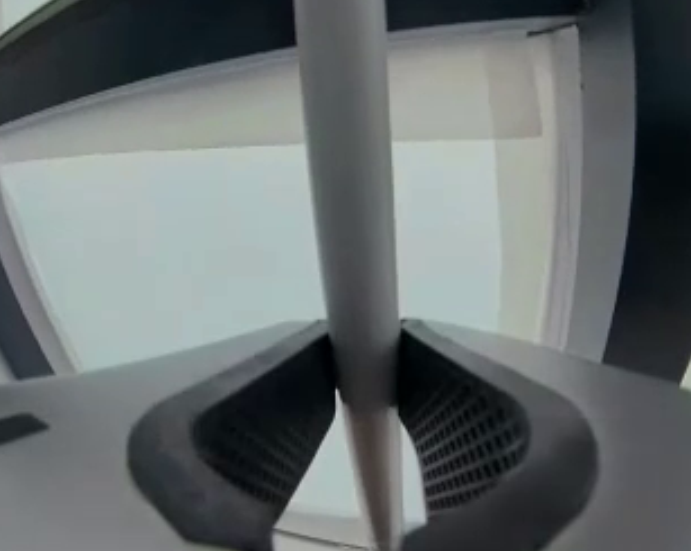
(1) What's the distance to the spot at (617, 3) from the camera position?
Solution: Roughly 4 inches
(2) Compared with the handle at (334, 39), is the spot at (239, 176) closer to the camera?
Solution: No
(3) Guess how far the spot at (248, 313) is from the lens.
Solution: Roughly 16 inches
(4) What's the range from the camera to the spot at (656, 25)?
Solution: Roughly 3 inches
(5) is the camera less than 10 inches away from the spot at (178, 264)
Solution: No
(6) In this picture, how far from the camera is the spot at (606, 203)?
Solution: Roughly 6 inches
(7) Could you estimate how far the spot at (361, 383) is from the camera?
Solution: Roughly 5 inches
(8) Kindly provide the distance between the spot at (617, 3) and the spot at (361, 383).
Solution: Roughly 8 inches
